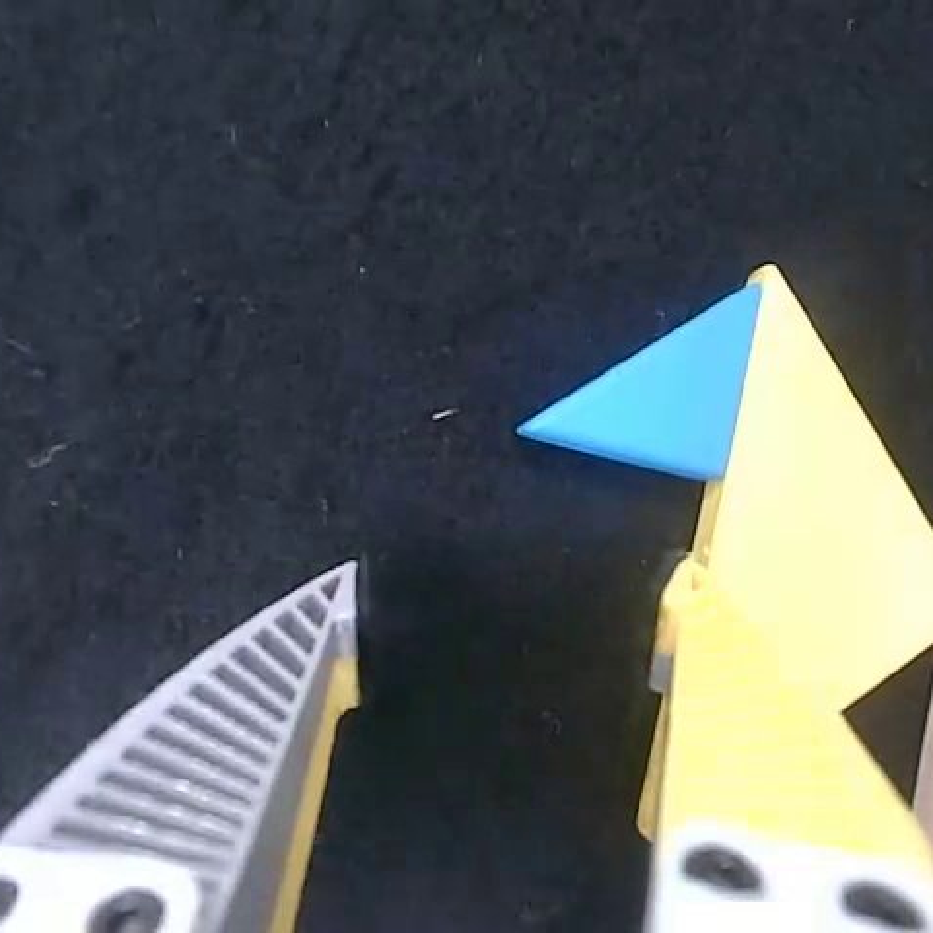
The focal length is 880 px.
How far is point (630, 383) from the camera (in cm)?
14.6
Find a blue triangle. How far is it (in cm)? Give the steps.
Pixel: (650, 397)
Edges: (635, 354), (712, 478)
Span in the image = √((712 − 635)² + (478 − 354)²) = 146 px
True span ≈ 2.4 cm
Distance from the camera = focal length × true span ÷ span in the image = 880 × 2.4 ÷ 146 = 14.5 cm
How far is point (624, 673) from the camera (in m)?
0.146
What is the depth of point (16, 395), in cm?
13.7
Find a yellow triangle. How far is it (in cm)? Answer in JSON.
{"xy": [817, 506], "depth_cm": 15.1}
